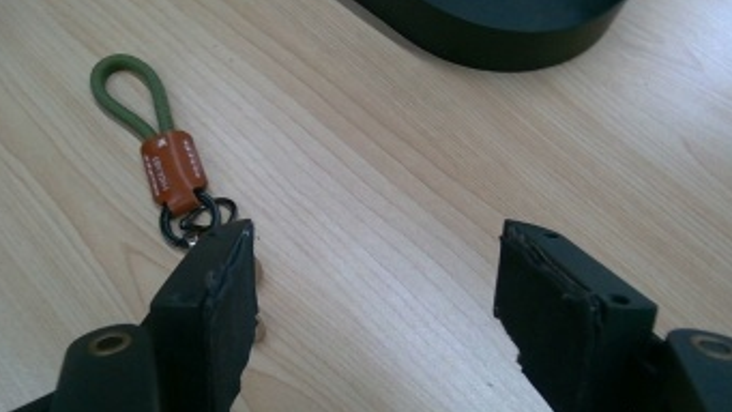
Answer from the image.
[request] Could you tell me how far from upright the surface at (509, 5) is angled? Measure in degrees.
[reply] 90°
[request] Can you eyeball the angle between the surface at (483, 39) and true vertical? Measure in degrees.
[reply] 3°
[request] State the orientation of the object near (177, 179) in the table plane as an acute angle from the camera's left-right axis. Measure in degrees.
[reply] 56°
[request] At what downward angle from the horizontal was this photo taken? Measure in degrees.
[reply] 65°
